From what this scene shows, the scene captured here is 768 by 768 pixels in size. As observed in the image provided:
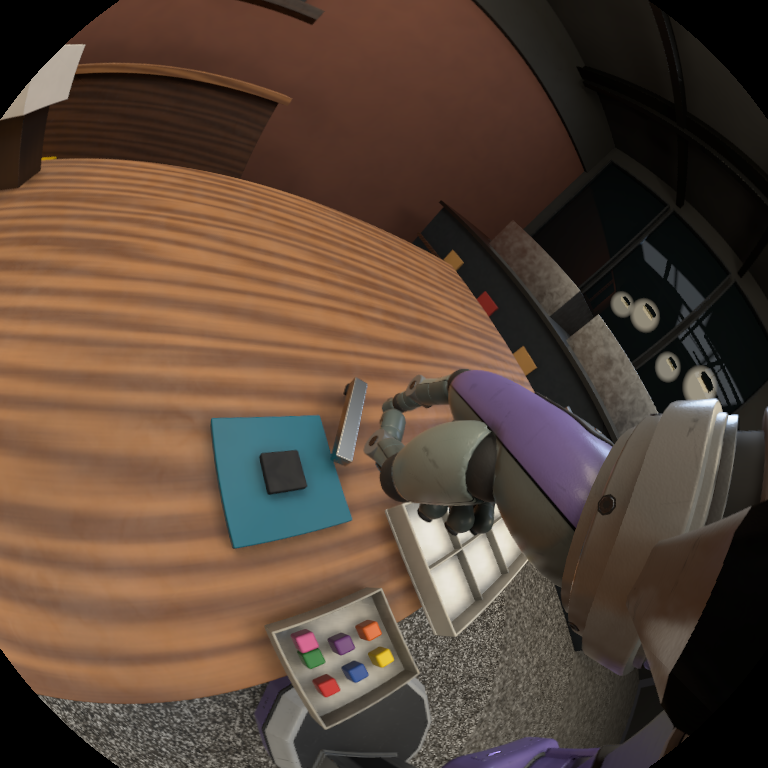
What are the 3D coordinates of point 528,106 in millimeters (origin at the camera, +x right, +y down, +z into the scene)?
(1883, -3615, 2006)

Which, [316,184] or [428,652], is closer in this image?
[428,652]

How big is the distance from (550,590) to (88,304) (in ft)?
9.075

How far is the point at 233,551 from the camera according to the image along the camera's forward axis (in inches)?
8.51

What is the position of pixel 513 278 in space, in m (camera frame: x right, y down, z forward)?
(1.042, -0.849, 1.987)

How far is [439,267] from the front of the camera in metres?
1.158

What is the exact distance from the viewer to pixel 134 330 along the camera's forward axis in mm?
258

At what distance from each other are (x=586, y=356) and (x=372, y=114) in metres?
3.126

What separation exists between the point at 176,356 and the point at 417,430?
1.278 feet

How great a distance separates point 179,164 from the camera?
0.921m

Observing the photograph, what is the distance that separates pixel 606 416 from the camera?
1452mm

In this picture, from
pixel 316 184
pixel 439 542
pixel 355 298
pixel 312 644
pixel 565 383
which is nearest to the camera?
pixel 312 644

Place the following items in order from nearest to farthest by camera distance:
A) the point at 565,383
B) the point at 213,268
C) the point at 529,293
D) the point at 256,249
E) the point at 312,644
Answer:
the point at 312,644 → the point at 213,268 → the point at 256,249 → the point at 565,383 → the point at 529,293

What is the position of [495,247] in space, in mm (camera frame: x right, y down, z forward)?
(1098, -1345, 2395)

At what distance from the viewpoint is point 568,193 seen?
3.378 m

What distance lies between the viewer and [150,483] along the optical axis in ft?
0.651

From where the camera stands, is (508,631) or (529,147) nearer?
(508,631)

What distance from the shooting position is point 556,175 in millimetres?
3123

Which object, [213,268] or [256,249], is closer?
[213,268]

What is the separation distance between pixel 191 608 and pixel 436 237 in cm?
312.6

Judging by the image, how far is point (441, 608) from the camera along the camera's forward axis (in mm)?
264

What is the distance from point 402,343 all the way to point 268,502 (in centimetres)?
43.8

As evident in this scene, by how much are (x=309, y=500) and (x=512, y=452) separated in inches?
10.53
